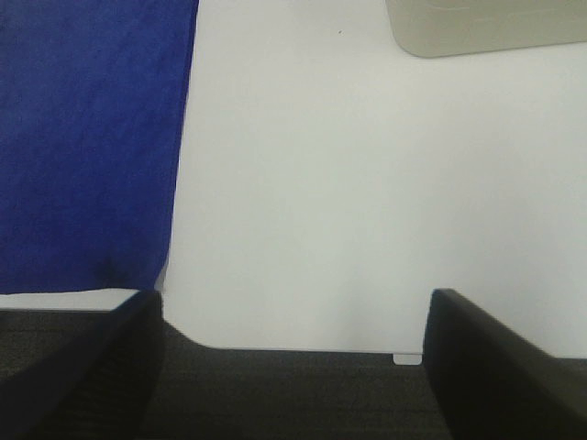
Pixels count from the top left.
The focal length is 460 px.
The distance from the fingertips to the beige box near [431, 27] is 31.0 cm.
